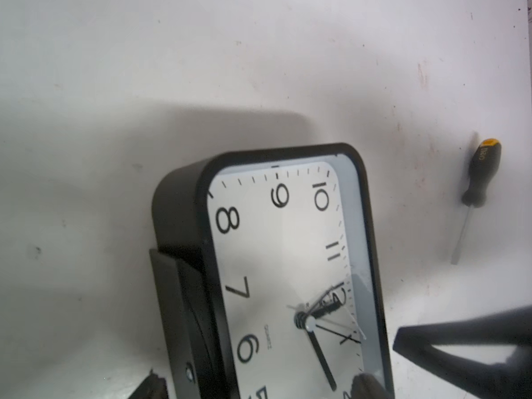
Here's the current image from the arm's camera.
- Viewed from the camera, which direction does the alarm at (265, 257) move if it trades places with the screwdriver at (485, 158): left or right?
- Right.
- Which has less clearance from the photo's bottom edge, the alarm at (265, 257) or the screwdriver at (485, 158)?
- The alarm.
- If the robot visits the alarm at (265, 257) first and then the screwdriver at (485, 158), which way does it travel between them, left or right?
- Right.
